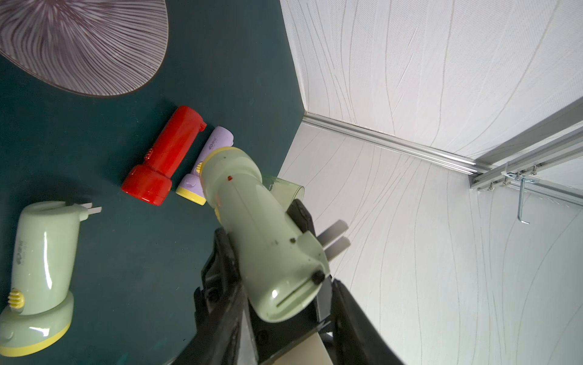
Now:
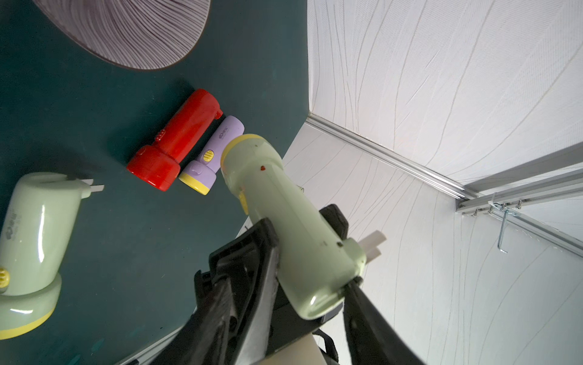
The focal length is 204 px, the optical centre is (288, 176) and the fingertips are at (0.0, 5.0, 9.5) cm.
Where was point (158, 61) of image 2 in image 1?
[127, 86]
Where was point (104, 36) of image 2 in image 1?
[76, 72]
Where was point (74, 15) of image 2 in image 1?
[46, 60]
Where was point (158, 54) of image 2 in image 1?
[127, 80]
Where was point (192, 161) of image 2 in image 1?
[186, 174]
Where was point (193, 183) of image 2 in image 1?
[190, 195]
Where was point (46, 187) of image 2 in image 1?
[46, 214]
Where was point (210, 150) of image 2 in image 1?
[202, 162]
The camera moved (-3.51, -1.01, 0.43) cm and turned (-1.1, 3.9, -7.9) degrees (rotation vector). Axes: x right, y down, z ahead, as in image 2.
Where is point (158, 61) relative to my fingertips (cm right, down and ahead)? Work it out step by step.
Same point in image 1: (127, 86)
Lens distortion: small
Corrected for the turn = (127, 86) rotated by (1.1, -3.9, 7.9) degrees = (117, 52)
Shift in x = 117 - 158 = -41 px
Pixels from centre = 117 - 288 = -171 px
Depth = (focal length * move right - pixels from centre * move ahead) / shift = (204 * (-3.51) - (-171) * 0.43) / (-41) = (-716.04 - (-73.53)) / (-41) = -642.51 / (-41) = 15.7 cm
Right of the camera ≈ -10.0 cm
Down from the camera ≈ -8.3 cm
Offset = (right, down, depth) - fingertips = (-10.0, -8.3, 15.7) - (0.0, 5.0, 9.5) = (-10.0, -13.3, 6.2) cm
Between the fingers? no
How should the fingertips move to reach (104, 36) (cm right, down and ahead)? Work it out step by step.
Same point in image 1: (76, 72)
Lens distortion: small
Corrected for the turn = (76, 72) rotated by (1.1, -3.9, 7.9) degrees = (61, 27)
Shift in x = 61 - 104 = -43 px
Pixels from centre = 61 - 288 = -227 px
Depth = (focal length * move right - pixels from centre * move ahead) / shift = (204 * (-3.51) - (-227) * 0.43) / (-43) = (-716.04 - (-97.61)) / (-43) = -618.43 / (-43) = 14.4 cm
Right of the camera ≈ -13.0 cm
Down from the camera ≈ -9.3 cm
Offset = (right, down, depth) - fingertips = (-13.0, -9.3, 14.4) - (0.0, 5.0, 9.5) = (-13.0, -14.3, 4.9) cm
Between the fingers? no
